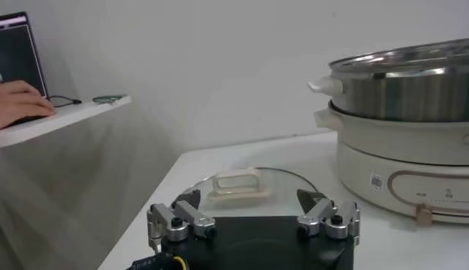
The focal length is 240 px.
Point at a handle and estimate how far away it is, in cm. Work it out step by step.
Pixel: (327, 86)
Edge pixels: (308, 86), (342, 86)
Apparent size = 342 - 308 = 34 px
Physical size ≈ 5.1 cm
Distance from the camera = focal length * physical size / apparent size = 240 * 5.1 / 34 = 36.0 cm
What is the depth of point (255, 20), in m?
0.652
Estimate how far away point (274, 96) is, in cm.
71.4
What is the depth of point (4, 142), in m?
0.344
